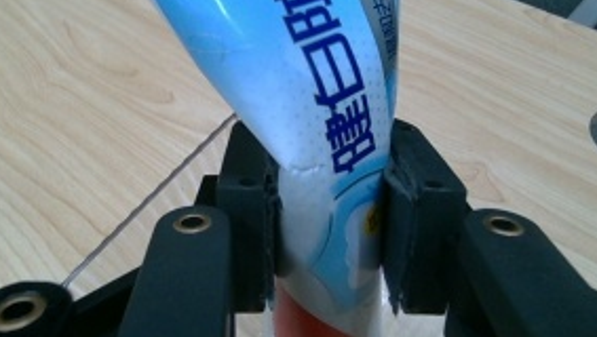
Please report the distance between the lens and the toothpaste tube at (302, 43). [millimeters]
75 millimeters.
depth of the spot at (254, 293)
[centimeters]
8.4 centimeters.
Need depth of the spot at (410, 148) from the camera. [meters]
0.092 meters.
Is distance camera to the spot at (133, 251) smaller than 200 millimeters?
No.
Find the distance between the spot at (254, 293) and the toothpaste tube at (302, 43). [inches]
1.8 inches.
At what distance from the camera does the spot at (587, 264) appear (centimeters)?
24.5 centimeters.
